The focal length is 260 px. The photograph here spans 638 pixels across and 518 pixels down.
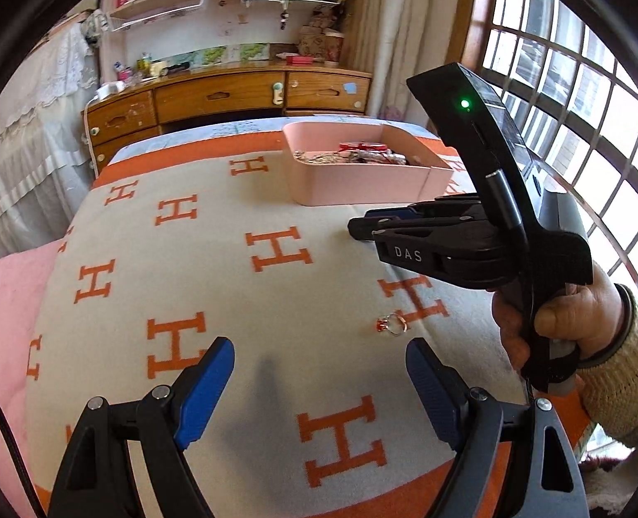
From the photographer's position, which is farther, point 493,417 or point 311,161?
point 311,161

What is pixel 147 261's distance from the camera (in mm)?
182

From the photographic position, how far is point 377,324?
16.7cm

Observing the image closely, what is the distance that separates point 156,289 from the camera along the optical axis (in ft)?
0.544

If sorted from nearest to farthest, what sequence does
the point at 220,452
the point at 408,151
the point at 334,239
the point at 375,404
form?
the point at 220,452 < the point at 375,404 < the point at 334,239 < the point at 408,151

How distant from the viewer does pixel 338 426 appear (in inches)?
4.71

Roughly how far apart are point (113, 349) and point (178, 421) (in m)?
0.124

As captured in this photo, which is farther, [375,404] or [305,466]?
[375,404]

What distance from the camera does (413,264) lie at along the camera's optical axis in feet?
0.399

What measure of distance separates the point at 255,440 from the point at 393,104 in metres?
1.143

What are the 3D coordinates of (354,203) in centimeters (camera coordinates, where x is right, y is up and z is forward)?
(3.6, 5.7, 25.6)

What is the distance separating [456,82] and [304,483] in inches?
8.03

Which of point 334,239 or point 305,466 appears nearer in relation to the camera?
point 305,466

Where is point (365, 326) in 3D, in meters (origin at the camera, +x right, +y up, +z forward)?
(0.031, -0.045, 0.165)

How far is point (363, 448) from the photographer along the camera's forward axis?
0.111 metres

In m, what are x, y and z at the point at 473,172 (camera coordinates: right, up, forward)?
(0.066, 0.038, 0.090)

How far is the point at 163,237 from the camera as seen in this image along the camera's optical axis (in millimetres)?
202

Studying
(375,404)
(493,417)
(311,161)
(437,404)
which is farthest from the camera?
(311,161)

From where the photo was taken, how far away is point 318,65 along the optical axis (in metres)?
0.807

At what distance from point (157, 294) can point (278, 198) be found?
0.487 ft

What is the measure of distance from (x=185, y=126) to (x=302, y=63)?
1.773ft

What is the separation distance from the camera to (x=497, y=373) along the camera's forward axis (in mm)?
144

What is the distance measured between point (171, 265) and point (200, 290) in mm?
39
